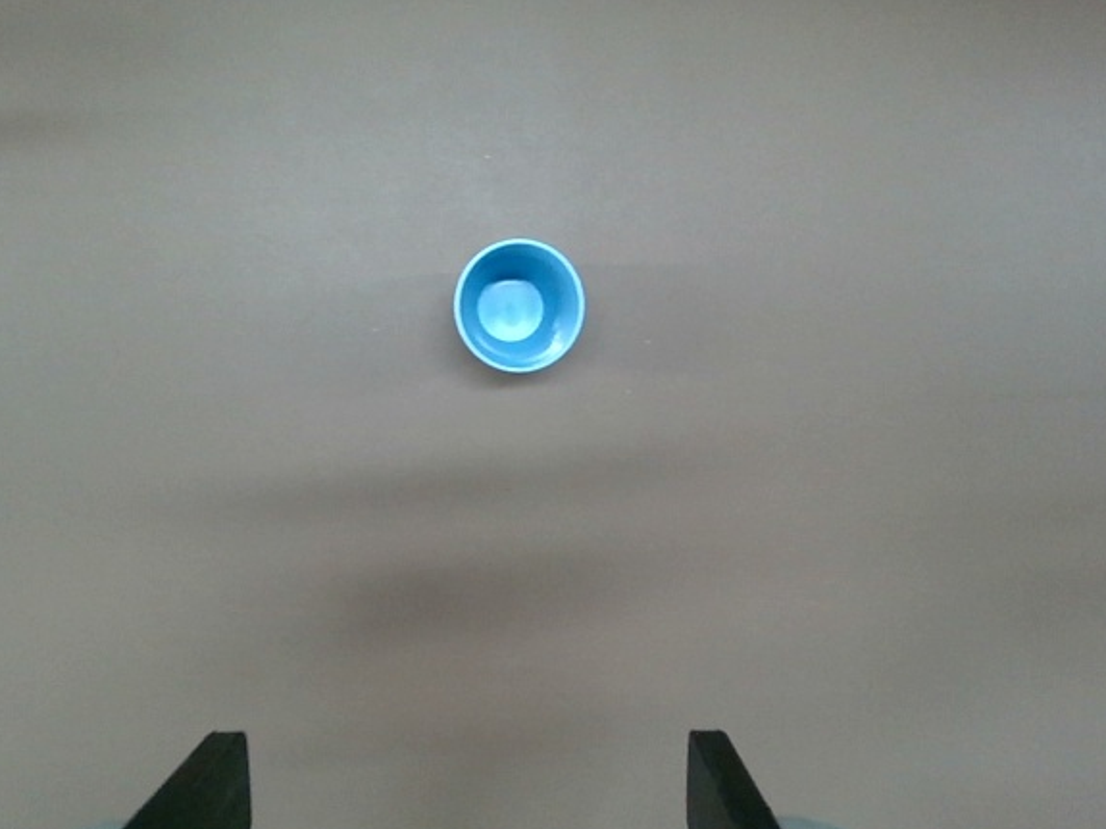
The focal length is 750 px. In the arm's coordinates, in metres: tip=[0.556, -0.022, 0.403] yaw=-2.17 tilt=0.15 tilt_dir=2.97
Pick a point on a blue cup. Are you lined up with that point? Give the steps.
Blue cup: at (518, 304)
Going straight down, the gripper lands at: (470, 429)
Error right in the picture ~ 0.038 m
Error up in the picture ~ 0.093 m
Picture right, in the arm's axes = (cos(yaw), sin(yaw)) = (cos(-2.17), sin(-2.17)) = (-0.564, -0.826)
Picture up, in the arm's axes = (-sin(yaw), cos(yaw)) = (0.826, -0.564)
Move = error right * picture right + error up * picture up = 0.038 * (-0.564, -0.826) + 0.093 * (0.826, -0.564) = (0.055, -0.084) m
Target = tip + move = (0.556, -0.022) + (0.055, -0.084) = (0.611, -0.106) m
Length of the move = sqrt(0.055**2 + (-0.084)**2) = 0.100 m
Lined up (within 0.02 m)? 0.100 >= 0.02, so no
